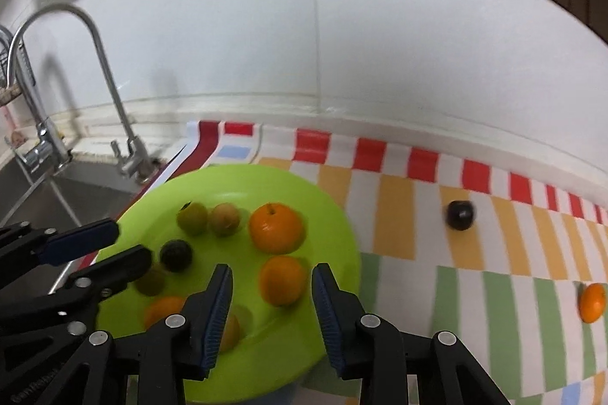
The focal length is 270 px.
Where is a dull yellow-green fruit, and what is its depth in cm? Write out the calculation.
Pixel: (226, 217)
Endpoints: (224, 203), (224, 236)
Size in the image = 236 - 203 = 33 px
Physical size: about 2.8 cm
Distance from the camera = focal length * physical size / size in the image = 270 * 2.8 / 33 = 22.9 cm
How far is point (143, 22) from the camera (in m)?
0.27
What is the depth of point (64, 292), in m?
0.08
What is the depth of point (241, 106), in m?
0.33
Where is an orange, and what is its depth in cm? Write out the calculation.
Pixel: (276, 229)
Endpoints: (252, 241), (299, 217)
Size in the image = sqrt((299 - 252)^2 + (241 - 217)^2) = 53 px
Physical size: about 4.0 cm
Distance from the camera = focal length * physical size / size in the image = 270 * 4.0 / 53 = 20.4 cm
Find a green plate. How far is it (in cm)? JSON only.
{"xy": [281, 344], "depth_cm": 14.9}
